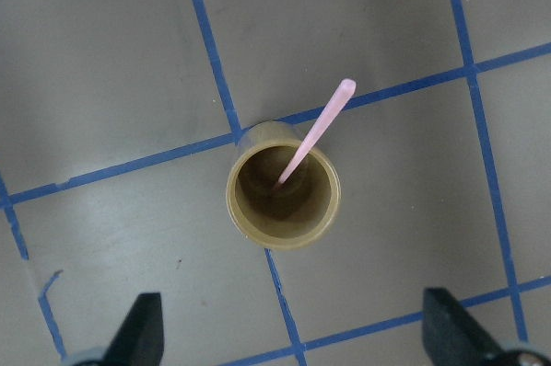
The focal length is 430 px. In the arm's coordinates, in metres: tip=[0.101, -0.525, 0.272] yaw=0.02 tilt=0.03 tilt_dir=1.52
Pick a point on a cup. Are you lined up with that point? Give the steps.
Cup: at (289, 216)
Where the gripper would land: (270, 183)
Offset right in the picture ≈ 0.015 m
Offset up in the picture ≈ -0.019 m
Picture right, in the arm's axes = (cos(yaw), sin(yaw)) = (cos(0.02), sin(0.02)) = (1.000, 0.020)
Picture up, in the arm's axes = (-sin(yaw), cos(yaw)) = (-0.020, 1.000)
Move = offset right × picture right + offset up × picture up = 0.015 × (1.000, 0.020) + (-0.019) × (-0.020, 1.000) = (0.015, -0.019) m
New position = tip + move = (0.101, -0.525) + (0.015, -0.019) = (0.116, -0.544) m
Length of the move = √(0.015² + (-0.019)²) = 0.024 m
Lined up (within 0.02 m)? 0.024 ≥ 0.02, so no
